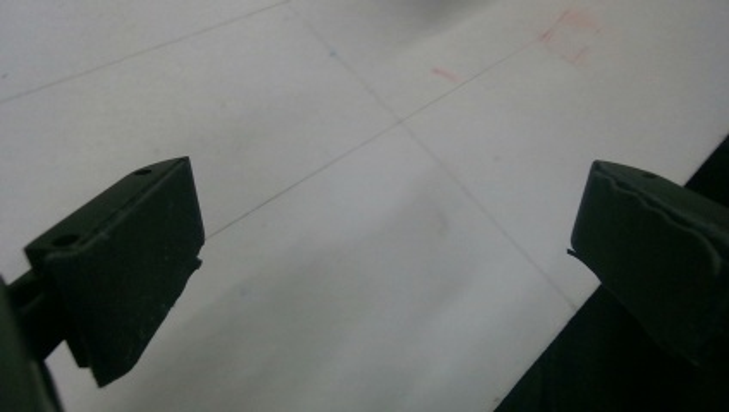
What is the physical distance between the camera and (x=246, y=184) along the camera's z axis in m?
0.145

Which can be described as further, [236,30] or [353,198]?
[236,30]

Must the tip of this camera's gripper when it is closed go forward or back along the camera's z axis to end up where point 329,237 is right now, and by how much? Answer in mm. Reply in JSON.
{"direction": "forward", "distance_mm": 34}

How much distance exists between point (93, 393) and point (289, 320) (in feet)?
0.193

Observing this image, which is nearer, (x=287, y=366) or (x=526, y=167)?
(x=287, y=366)

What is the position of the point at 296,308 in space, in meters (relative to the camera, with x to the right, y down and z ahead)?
(-0.023, 0.035, 0.128)

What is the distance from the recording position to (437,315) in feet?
0.445

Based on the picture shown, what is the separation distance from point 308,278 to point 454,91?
11.8 cm

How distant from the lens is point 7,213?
0.126 m

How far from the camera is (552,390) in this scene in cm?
13.2

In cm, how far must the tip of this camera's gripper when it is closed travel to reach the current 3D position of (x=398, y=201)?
4.7

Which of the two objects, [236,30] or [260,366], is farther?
[236,30]

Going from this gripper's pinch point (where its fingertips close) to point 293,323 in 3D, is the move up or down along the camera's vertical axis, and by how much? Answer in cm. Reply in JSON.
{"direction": "down", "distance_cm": 4.4}

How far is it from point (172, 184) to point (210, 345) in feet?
0.215

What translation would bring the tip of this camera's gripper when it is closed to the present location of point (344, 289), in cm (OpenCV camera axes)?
(-1.2, 3.4, 2.6)

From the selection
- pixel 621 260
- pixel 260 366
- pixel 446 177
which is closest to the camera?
pixel 621 260

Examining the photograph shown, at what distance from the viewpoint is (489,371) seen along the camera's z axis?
13.0 centimetres

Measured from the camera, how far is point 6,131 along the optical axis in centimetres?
13.8

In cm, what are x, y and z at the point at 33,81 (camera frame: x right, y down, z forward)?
(-13.4, -5.0, 15.0)

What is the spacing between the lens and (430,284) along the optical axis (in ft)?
0.461

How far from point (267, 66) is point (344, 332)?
0.406ft

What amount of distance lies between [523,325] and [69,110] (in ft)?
0.640

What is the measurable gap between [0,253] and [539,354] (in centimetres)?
18.6

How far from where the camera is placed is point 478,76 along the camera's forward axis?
0.194 metres

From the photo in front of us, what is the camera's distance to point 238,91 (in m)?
0.164

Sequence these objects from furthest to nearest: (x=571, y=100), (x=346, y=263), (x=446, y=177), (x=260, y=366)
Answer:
(x=571, y=100) > (x=446, y=177) > (x=346, y=263) > (x=260, y=366)

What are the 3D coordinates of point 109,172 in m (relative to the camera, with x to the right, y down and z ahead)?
(-0.095, -0.013, 0.138)
